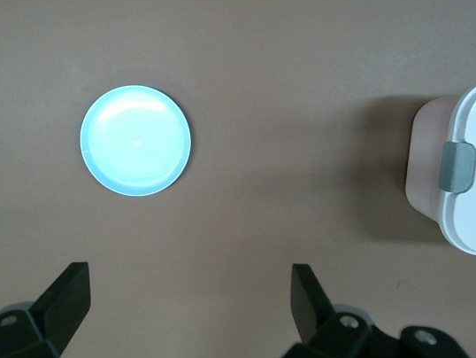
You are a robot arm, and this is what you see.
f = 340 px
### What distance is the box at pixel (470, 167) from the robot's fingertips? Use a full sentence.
Distance from the claw tips to the box at pixel (470, 167) is estimated at 44.1 centimeters.

